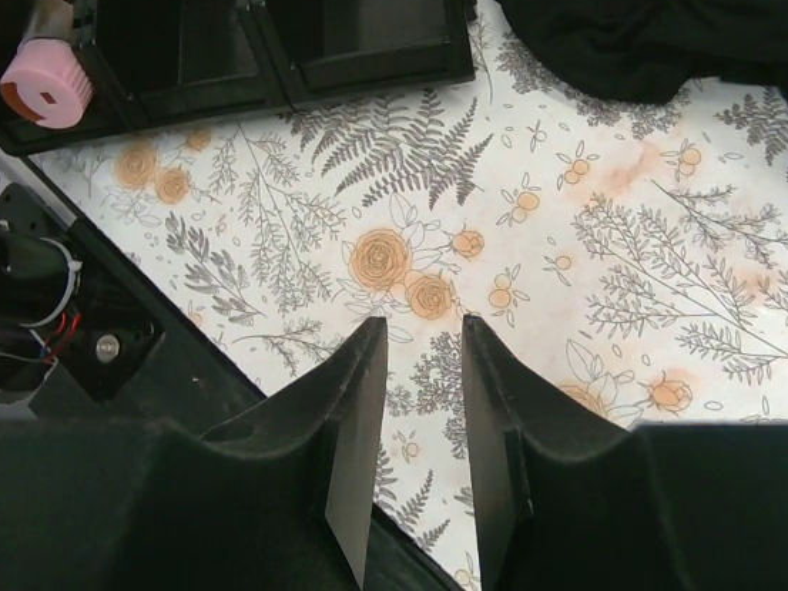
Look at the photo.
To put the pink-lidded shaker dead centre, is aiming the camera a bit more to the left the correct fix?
yes

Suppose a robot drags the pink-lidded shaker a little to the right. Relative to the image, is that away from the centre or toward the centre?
toward the centre

